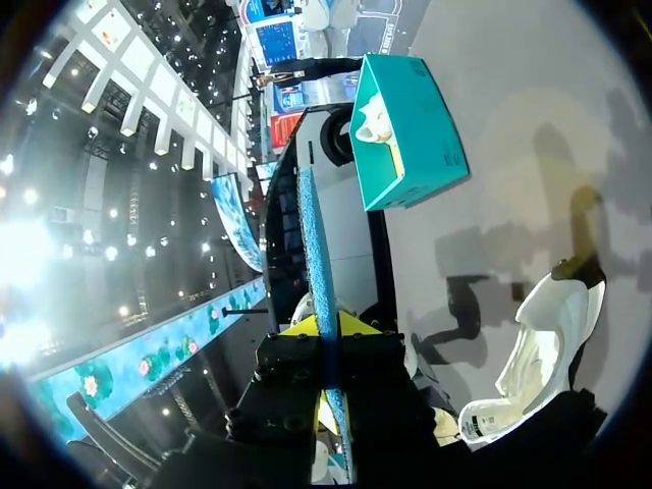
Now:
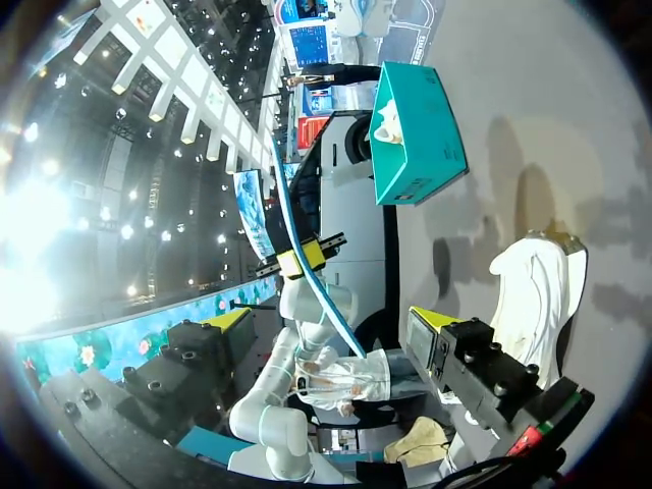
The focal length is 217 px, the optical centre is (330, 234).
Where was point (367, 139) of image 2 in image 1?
[344, 134]
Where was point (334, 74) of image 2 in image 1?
[304, 70]
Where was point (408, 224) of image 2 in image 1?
[399, 228]
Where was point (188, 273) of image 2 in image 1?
[177, 286]
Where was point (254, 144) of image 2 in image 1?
[228, 147]
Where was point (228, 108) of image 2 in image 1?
[199, 114]
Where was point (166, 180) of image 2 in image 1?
[144, 194]
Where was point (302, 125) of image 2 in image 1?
[274, 124]
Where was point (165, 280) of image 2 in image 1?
[155, 296]
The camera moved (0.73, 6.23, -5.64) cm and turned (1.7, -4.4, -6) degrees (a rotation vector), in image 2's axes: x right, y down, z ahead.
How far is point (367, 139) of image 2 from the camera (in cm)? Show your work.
Same point in image 1: (344, 134)
Lens distortion: too large to triangulate
Depth by eye ≈ 282.5 cm
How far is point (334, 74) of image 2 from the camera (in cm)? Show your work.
Same point in image 1: (304, 70)
Lens distortion: too large to triangulate
Depth by eye ≈ 262.6 cm
